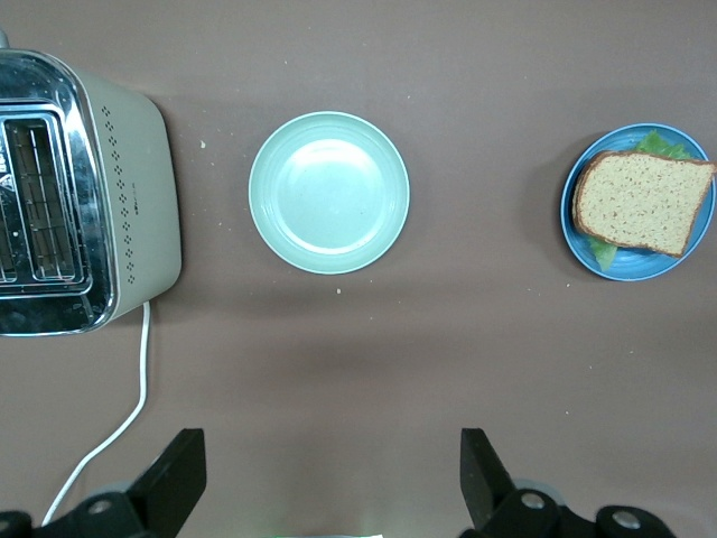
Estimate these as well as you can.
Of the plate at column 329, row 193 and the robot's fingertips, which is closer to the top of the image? the plate at column 329, row 193
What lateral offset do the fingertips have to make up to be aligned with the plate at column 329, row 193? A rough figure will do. 3 cm to the left
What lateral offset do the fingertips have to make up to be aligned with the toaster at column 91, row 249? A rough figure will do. 23 cm to the left
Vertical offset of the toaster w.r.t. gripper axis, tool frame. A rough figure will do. 6 cm up
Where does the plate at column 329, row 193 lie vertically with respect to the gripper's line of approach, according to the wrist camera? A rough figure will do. 13 cm up
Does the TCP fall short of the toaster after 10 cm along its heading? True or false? true
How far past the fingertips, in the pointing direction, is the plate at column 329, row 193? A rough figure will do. 40 cm
